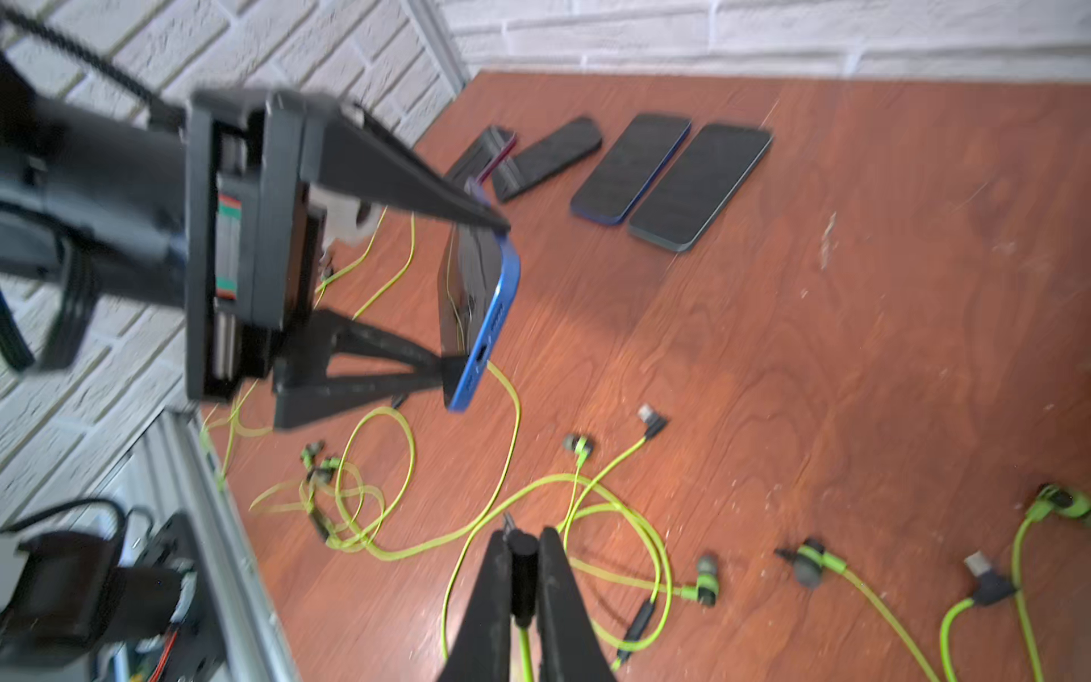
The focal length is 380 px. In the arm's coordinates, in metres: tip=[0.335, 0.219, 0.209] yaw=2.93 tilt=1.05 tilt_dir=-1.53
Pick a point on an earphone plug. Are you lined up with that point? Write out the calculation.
Earphone plug: at (523, 561)
Where the gripper would land, going straight down: (529, 553)
Gap right in the picture ~ 0.005 m
Gap up in the picture ~ -0.002 m
Picture right, in the arm's axes = (cos(yaw), sin(yaw)) = (cos(2.93), sin(2.93)) = (-0.978, 0.210)
Picture up, in the arm's axes = (-sin(yaw), cos(yaw)) = (-0.210, -0.978)
Move = gap right * picture right + gap up * picture up = 0.005 * (-0.978, 0.210) + (-0.002) * (-0.210, -0.978) = (-0.004, 0.003) m
Target = tip + move = (0.335, 0.219) + (-0.004, 0.003) = (0.331, 0.222) m
Length of the move = sqrt((-0.004)**2 + 0.003**2) = 0.005 m
Lined up (within 0.02 m)? 0.005 < 0.02, so yes
